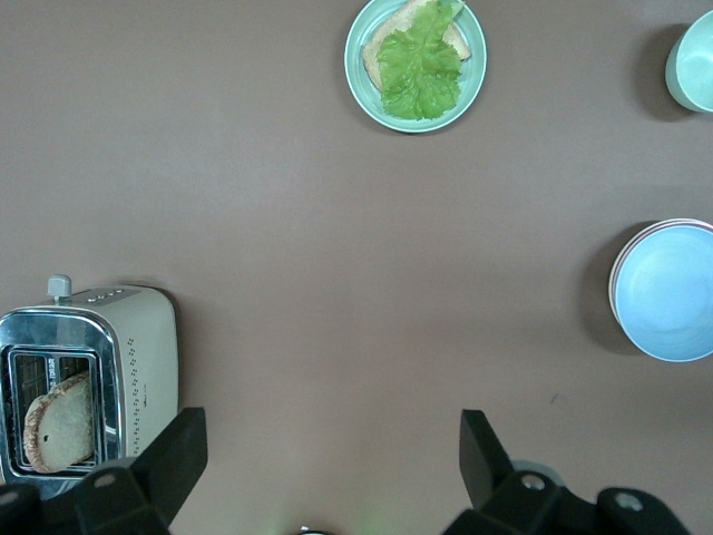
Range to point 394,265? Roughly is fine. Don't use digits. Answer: six hundred sixty-one millimetres
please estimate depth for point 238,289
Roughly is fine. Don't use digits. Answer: six hundred sixty-four millimetres
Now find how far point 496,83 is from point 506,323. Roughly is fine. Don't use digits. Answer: three hundred sixty-two millimetres
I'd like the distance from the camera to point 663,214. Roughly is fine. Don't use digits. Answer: six hundred fifty-four millimetres
